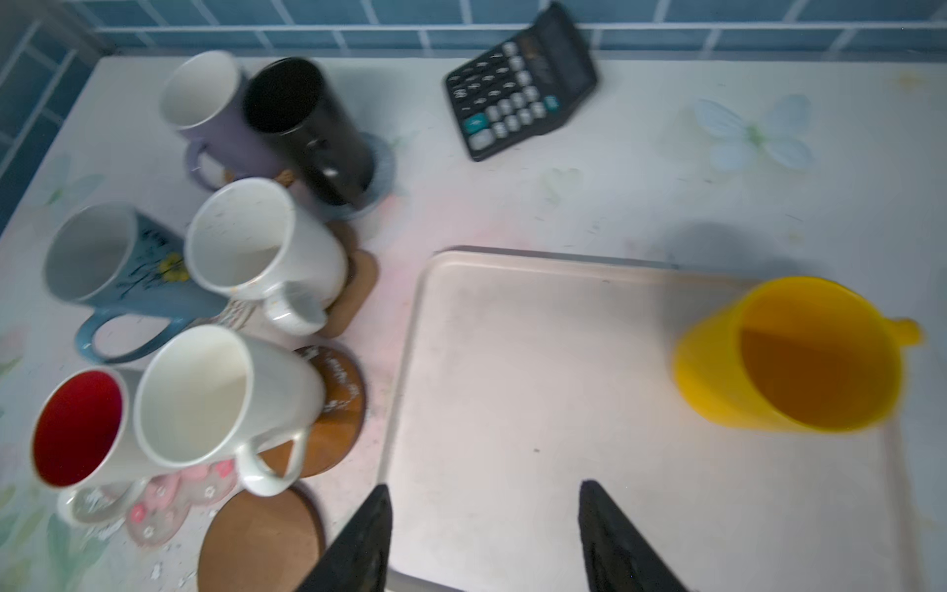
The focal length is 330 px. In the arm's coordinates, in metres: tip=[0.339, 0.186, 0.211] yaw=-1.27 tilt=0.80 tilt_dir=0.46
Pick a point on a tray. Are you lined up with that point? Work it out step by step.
Tray: at (538, 358)
Going straight down, the gripper lands at: (516, 451)
Error right in the picture ≈ 0.022 m
Error up in the picture ≈ 0.072 m
Picture right, in the arm's axes = (cos(yaw), sin(yaw)) = (cos(-1.27), sin(-1.27)) = (0.296, -0.955)
Picture up, in the arm's axes = (-sin(yaw), cos(yaw)) = (0.955, 0.296)
Move = error right × picture right + error up × picture up = 0.022 × (0.296, -0.955) + 0.072 × (0.955, 0.296) = (0.075, 0.000) m
New position = tip + move = (0.339, 0.186) + (0.075, 0.000) = (0.414, 0.186) m
Distance to move = √(0.075² + 0.000²) = 0.075 m
Lined up (within 0.02 m)? 0.075 ≥ 0.02, so no
